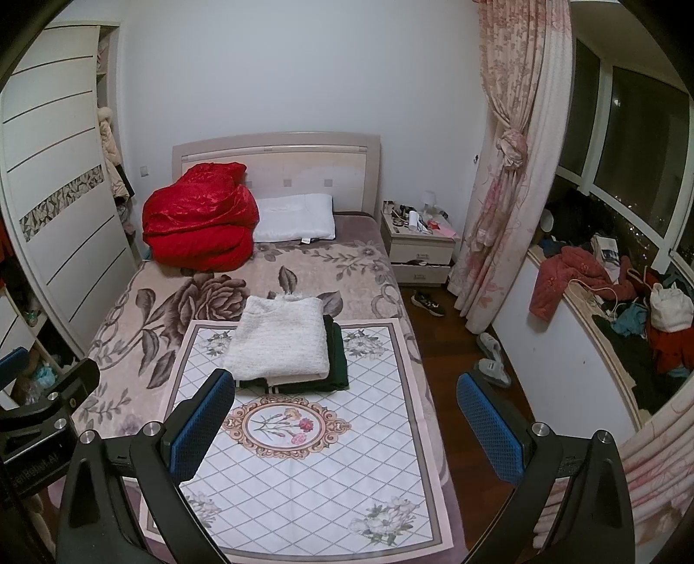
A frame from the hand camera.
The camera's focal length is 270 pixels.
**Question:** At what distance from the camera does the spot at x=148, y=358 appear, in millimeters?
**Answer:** 892 mm

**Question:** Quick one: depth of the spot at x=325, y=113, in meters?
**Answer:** 1.527 m

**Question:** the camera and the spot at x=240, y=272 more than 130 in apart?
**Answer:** no

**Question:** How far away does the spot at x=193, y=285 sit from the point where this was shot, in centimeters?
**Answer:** 125.8 cm

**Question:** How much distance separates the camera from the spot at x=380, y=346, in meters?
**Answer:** 1.090 m

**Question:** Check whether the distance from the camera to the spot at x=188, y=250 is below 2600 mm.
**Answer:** yes

